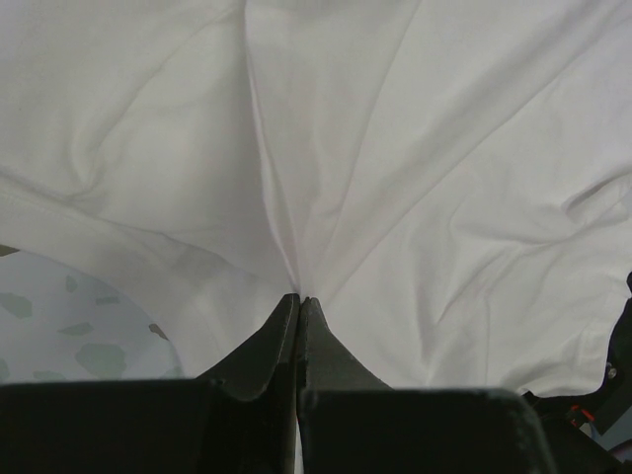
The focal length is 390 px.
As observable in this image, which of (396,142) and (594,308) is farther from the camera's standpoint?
(594,308)

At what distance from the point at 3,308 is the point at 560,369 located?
383mm

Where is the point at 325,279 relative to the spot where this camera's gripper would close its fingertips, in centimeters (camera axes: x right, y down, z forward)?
(1.0, -0.1, 7.4)

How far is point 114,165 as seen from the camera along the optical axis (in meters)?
0.175

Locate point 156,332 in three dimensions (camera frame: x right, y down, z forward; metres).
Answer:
(-0.089, 0.050, 0.206)

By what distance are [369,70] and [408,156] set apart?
5.2 cm

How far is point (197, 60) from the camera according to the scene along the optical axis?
174mm

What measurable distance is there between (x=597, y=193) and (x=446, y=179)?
124mm

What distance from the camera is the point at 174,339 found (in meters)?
0.209

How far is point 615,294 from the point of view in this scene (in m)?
0.307

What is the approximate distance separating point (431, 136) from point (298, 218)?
0.302 ft

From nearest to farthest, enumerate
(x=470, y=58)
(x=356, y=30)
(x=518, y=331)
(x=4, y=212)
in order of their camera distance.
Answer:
(x=4, y=212) → (x=356, y=30) → (x=470, y=58) → (x=518, y=331)

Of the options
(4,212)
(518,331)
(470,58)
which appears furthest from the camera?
(518,331)

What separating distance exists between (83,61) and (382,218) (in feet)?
0.538

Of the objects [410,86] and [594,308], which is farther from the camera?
[594,308]

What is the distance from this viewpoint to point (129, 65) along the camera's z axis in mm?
166

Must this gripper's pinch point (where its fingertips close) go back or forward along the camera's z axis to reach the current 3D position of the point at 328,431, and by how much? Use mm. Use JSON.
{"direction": "back", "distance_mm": 117}

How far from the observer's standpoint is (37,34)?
152 millimetres

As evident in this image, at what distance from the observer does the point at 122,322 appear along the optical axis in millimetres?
199

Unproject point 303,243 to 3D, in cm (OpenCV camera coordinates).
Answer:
(-1.0, 0.2, 20.7)

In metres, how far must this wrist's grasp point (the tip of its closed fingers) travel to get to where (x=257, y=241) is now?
0.069

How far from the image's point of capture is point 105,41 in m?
0.161

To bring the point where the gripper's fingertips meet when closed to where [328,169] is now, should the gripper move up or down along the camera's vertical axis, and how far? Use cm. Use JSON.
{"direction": "up", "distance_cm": 6.2}

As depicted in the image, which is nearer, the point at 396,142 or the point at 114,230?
the point at 114,230

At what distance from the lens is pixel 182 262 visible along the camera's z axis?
0.647 ft

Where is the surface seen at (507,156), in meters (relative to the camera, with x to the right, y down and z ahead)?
(0.118, -0.053, 0.244)

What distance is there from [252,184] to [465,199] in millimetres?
135
